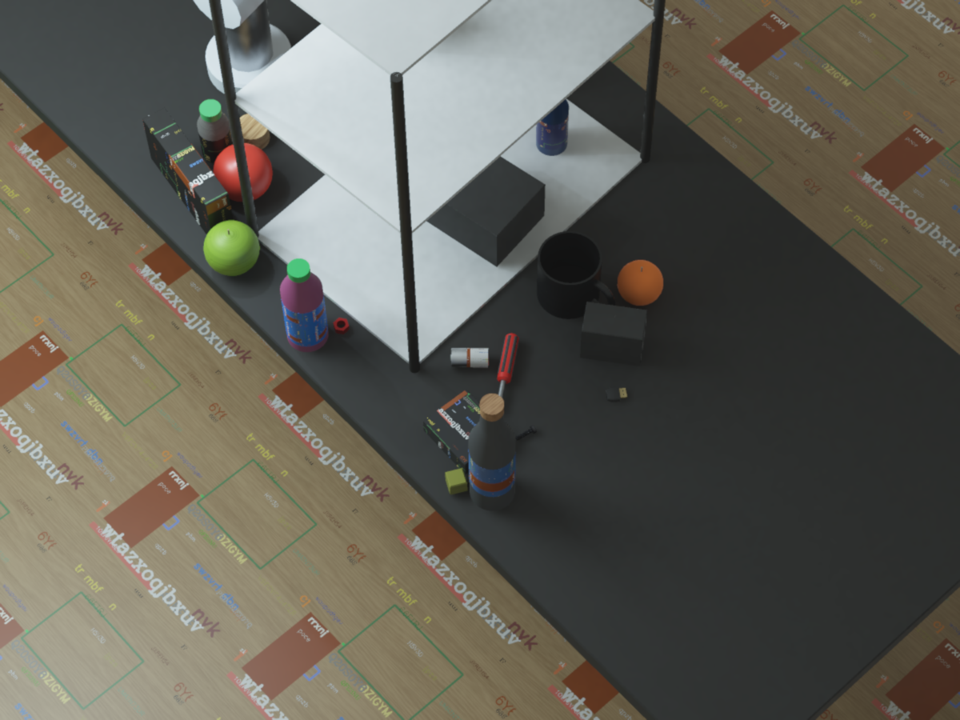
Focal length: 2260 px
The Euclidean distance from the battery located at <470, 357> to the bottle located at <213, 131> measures 0.49 m.
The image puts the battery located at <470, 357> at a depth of 3.05 m.
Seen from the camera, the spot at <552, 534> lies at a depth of 2.94 m.
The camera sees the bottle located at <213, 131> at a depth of 3.17 m.
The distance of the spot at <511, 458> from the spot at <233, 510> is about 1.00 m.
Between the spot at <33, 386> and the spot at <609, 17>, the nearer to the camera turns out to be the spot at <609, 17>.
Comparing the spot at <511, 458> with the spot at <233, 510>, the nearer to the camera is the spot at <511, 458>.
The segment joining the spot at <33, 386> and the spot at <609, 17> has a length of 1.39 m.
